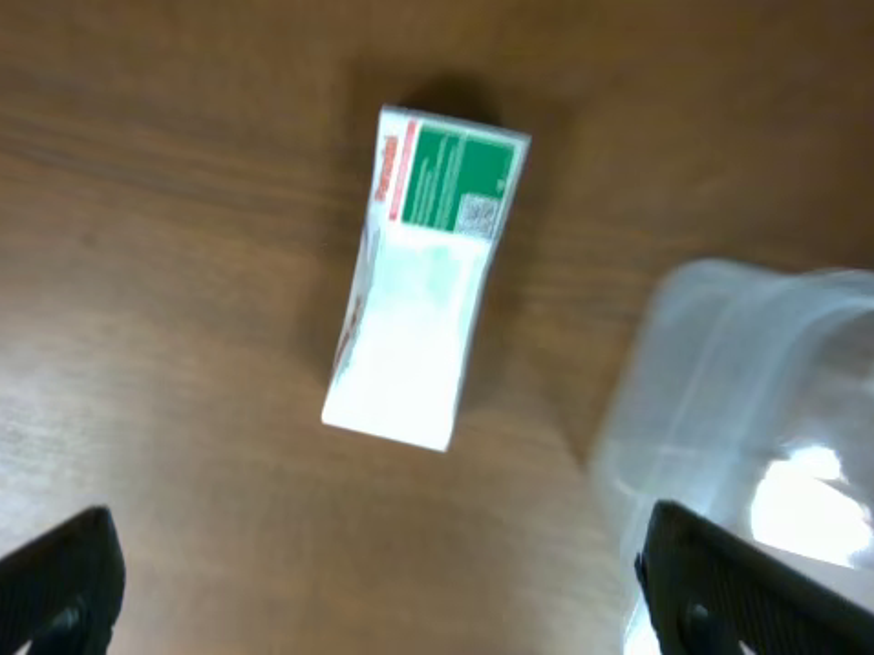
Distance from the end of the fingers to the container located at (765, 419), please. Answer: 9.0 inches
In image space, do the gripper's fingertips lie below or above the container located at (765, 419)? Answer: below
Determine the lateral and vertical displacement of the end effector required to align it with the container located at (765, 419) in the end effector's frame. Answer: right by 6.4 inches, down by 3.0 inches
